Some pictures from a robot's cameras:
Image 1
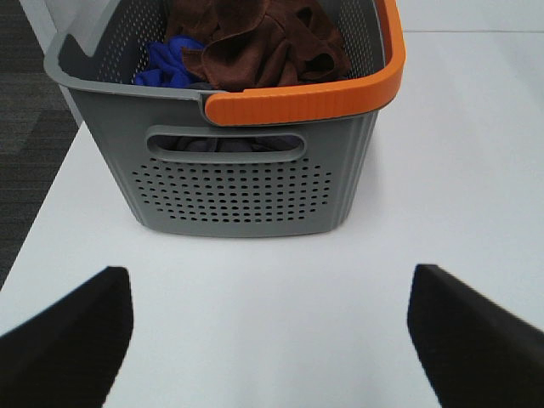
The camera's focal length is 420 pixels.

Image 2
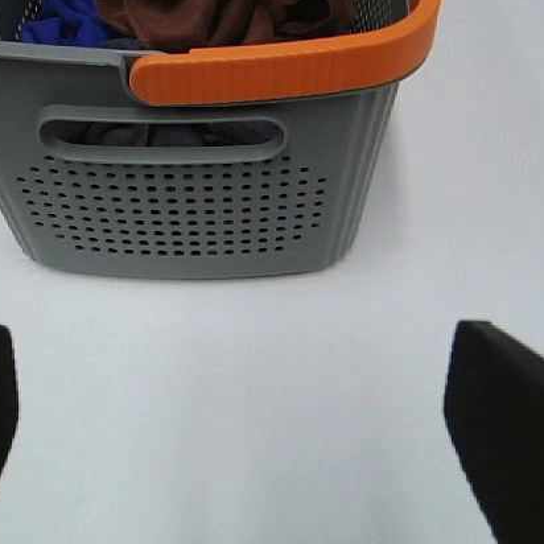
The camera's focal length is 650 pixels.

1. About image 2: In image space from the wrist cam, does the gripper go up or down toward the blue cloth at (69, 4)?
up
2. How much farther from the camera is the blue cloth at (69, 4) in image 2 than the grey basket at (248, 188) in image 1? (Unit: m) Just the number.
0.124
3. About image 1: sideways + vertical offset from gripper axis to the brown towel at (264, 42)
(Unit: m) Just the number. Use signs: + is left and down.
(0.002, -0.057)
